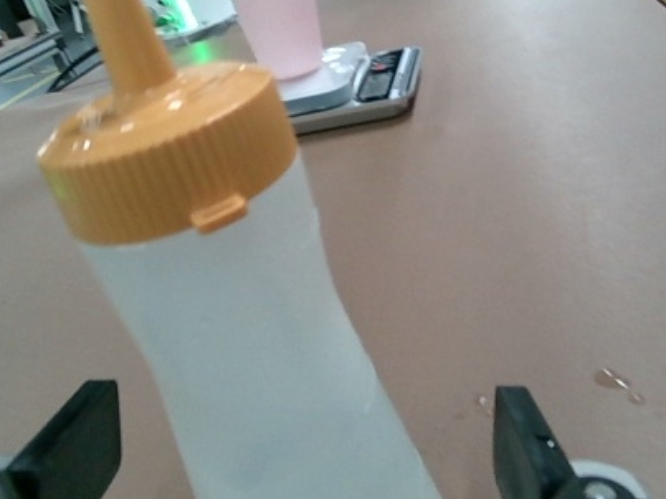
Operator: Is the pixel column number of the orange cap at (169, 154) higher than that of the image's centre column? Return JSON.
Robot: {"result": "no"}
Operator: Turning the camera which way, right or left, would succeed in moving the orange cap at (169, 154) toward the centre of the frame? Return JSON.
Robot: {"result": "left"}
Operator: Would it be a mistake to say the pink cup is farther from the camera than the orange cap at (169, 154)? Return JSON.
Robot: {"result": "no"}
